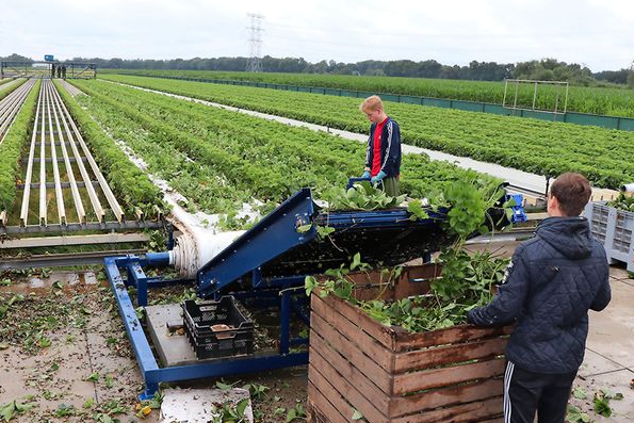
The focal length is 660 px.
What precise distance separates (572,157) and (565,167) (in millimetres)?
1982

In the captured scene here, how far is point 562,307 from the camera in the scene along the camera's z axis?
352 centimetres

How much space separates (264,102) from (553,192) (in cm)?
3569

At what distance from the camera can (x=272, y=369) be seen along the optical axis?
554 centimetres

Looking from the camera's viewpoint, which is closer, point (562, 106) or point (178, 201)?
point (178, 201)

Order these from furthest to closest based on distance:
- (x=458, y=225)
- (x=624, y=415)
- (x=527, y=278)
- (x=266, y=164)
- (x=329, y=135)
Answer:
(x=329, y=135), (x=266, y=164), (x=624, y=415), (x=458, y=225), (x=527, y=278)

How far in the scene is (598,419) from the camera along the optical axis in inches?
201

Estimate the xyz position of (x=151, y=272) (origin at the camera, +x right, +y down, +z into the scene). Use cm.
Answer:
(-216, 79, 866)

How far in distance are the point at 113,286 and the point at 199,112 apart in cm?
2211

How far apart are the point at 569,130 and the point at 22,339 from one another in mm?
21525

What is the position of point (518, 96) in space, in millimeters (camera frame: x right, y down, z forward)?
(12548, -7170, 41118)

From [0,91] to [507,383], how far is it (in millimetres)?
52706

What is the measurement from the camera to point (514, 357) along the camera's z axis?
363cm

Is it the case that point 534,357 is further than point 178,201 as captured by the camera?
No

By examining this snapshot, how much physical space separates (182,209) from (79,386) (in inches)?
177

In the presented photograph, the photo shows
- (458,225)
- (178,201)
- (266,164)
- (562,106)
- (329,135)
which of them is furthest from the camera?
(562,106)

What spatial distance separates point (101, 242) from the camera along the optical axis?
8.68m

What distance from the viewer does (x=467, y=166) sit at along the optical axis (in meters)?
16.0

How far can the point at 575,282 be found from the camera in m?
3.52

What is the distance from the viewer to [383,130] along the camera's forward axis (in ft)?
21.5

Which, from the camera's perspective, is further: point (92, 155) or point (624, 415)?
point (92, 155)

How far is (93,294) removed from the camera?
7.60 m

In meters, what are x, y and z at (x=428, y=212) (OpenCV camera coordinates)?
(0.75, 0.01, 4.44)
